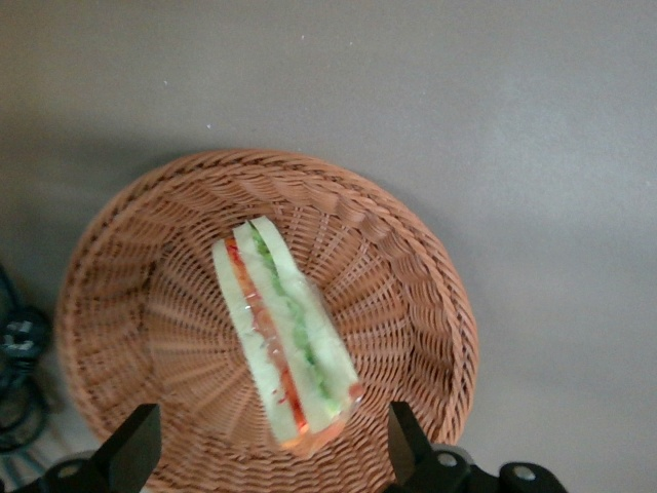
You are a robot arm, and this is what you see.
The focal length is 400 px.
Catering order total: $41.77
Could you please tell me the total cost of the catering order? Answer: The catering order total is $41.77.
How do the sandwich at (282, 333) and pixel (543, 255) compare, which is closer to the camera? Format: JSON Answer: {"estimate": "sandwich at (282, 333)"}
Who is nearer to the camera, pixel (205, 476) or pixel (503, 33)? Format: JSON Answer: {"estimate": "pixel (503, 33)"}
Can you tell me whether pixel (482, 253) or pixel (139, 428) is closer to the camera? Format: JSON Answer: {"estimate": "pixel (139, 428)"}
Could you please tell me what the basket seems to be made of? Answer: Woven wicker
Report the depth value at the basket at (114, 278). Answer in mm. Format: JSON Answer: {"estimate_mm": 291}
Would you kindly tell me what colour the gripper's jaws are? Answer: Black
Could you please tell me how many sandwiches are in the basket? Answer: There is one sandwich in the basket.
